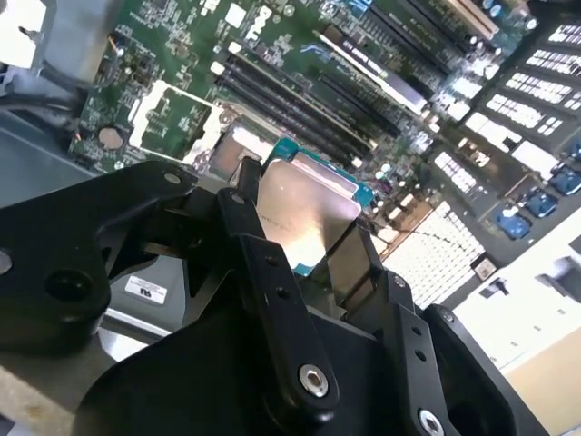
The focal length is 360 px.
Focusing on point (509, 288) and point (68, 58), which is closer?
point (509, 288)

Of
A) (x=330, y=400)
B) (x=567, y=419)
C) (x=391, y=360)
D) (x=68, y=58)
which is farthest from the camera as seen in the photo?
(x=567, y=419)

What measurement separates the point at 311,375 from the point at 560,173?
0.811ft

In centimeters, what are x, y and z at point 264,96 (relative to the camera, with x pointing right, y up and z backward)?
(-2.2, 10.3, -30.7)

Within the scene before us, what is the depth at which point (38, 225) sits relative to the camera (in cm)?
6.8

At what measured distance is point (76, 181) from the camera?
32.1cm

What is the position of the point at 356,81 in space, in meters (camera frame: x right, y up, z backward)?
(0.057, 0.116, -0.305)

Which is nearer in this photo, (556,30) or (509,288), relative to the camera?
(509,288)

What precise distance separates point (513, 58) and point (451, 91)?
5.3cm

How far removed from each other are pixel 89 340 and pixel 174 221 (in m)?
0.042

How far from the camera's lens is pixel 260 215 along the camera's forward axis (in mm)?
145

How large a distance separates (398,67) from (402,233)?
15.2cm

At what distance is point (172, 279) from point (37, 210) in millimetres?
238

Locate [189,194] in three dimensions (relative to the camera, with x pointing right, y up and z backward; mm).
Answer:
(-30, 7, -106)

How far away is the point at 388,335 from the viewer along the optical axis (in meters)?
0.090

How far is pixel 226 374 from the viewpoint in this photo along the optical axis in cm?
6.5

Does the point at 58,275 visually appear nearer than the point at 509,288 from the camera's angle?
Yes

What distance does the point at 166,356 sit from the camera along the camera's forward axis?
0.062 meters

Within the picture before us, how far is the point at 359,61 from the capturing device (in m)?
0.232

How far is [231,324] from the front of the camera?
0.075 metres

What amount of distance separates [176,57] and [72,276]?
27.5cm

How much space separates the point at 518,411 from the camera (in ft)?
0.277

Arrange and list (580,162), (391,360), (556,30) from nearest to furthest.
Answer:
(391,360), (580,162), (556,30)
